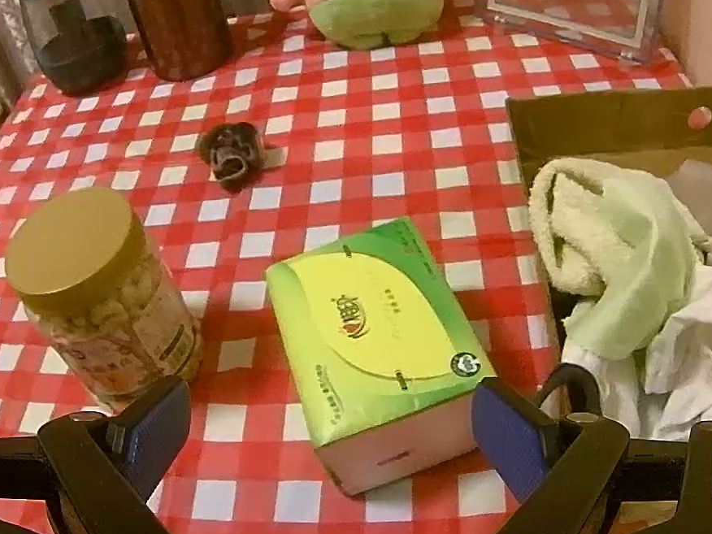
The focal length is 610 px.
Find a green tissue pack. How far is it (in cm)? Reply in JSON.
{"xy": [375, 331], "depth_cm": 31.4}
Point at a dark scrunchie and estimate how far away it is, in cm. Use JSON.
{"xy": [236, 152], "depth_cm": 54.4}
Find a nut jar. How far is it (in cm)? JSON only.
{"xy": [106, 290], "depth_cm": 33.4}
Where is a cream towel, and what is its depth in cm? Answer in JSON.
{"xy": [594, 233], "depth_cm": 32.7}
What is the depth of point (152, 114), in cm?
67.9
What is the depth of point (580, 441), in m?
0.085
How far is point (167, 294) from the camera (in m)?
0.384
